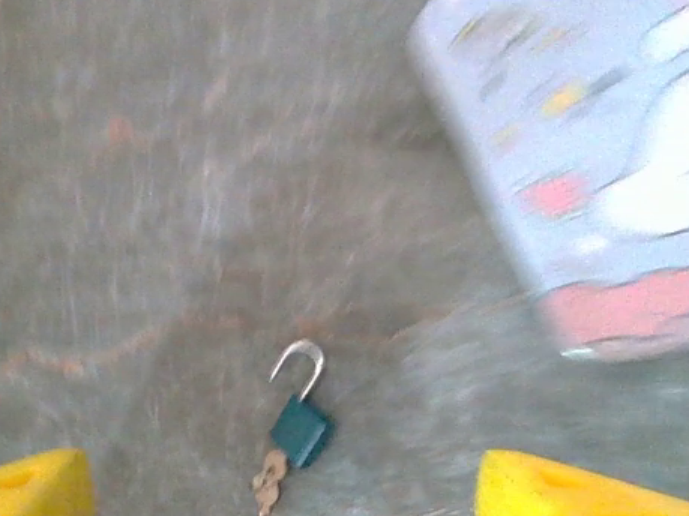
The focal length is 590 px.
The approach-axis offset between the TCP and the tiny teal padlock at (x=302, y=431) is 136mm.
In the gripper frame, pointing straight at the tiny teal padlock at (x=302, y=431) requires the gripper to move down.
